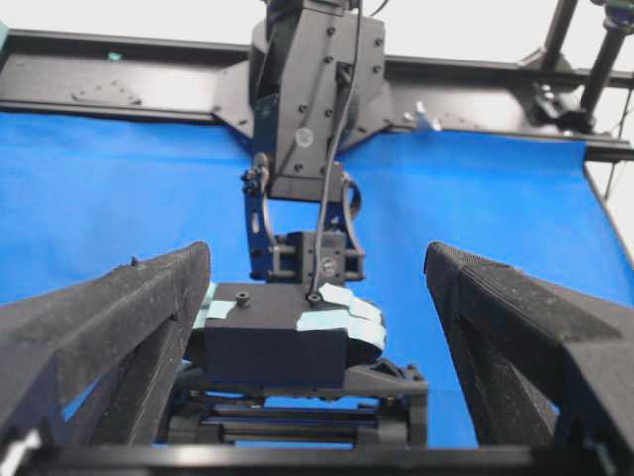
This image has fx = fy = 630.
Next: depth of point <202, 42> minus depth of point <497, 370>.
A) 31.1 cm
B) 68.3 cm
B
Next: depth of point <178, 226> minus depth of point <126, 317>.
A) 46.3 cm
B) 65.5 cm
A
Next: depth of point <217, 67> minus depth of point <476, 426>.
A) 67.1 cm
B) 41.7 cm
A
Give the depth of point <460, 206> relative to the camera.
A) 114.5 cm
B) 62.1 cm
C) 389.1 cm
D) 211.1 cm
B
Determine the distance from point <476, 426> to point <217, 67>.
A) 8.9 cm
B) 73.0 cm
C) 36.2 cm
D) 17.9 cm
B
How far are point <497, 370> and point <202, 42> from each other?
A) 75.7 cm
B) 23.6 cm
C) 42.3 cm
A
